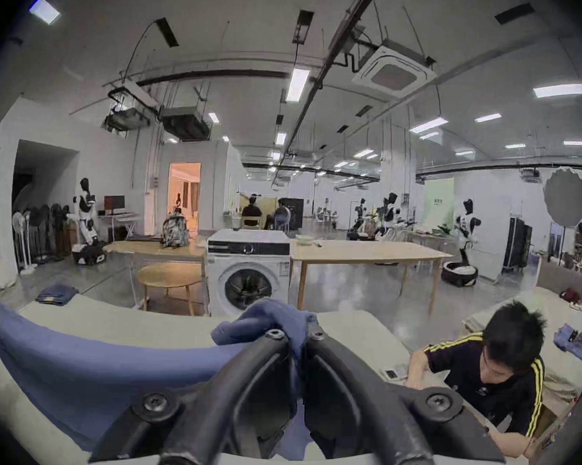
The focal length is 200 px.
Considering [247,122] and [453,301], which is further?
[247,122]

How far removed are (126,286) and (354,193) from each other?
24.573 feet

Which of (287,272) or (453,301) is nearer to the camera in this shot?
(287,272)

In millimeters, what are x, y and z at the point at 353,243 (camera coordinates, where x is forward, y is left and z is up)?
(2056, -680, -116)

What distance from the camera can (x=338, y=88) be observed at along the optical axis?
5174 millimetres

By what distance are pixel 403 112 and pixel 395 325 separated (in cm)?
695.3

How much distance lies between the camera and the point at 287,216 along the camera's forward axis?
637.7 cm

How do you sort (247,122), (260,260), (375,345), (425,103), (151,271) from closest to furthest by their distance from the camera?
(375,345), (260,260), (151,271), (425,103), (247,122)

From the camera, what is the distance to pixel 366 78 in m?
2.335

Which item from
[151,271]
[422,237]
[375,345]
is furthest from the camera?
[422,237]

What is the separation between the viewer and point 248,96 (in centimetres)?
586.9

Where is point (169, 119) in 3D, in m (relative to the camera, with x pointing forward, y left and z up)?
(3.939, 3.141, 2.932)

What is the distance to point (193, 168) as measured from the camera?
18.782 ft

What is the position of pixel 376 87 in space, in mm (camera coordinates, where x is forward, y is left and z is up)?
(2524, -1409, 2452)

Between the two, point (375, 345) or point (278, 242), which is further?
point (278, 242)

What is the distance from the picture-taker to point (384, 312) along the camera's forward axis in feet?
6.519

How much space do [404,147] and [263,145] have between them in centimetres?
623.0

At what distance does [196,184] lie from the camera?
587.6cm

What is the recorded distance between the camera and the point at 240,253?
1290mm

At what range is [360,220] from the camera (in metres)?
6.390

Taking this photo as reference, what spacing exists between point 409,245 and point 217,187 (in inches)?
214.55

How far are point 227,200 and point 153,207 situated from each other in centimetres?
248.3

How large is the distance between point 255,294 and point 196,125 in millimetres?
5114
